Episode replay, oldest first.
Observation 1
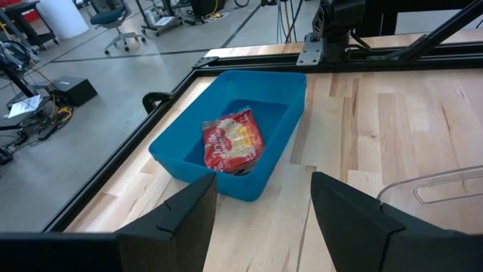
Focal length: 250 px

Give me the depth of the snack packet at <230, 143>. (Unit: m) 0.411m.
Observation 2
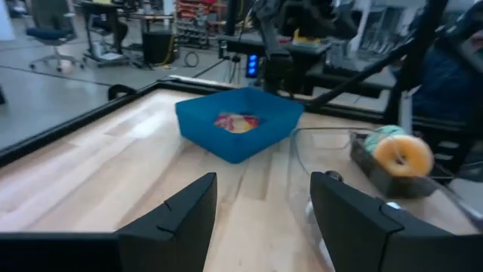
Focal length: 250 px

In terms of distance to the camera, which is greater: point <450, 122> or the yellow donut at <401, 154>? Point <450, 122>.
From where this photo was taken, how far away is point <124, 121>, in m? 0.560m.
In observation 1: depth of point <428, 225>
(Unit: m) 0.062m.
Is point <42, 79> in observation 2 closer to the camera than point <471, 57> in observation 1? No.
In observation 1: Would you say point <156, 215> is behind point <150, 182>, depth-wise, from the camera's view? No.
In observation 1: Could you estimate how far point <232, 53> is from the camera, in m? 0.746m.
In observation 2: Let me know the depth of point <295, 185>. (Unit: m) 0.416m.
